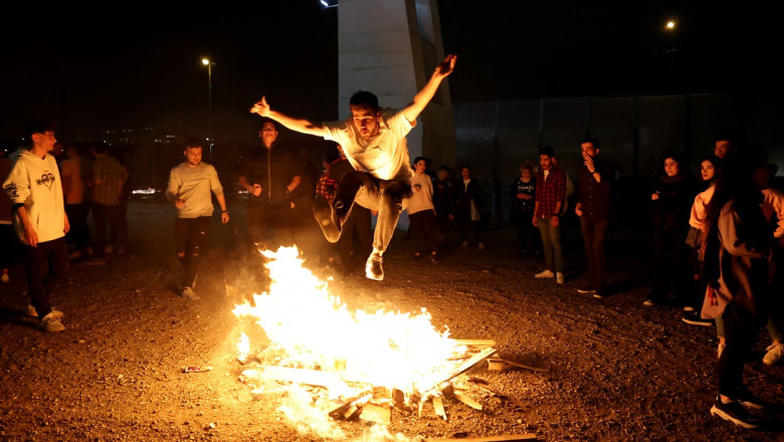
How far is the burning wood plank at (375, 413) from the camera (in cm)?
395.3
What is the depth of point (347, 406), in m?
3.95
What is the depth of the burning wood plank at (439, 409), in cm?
402.3
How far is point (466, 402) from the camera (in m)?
4.16
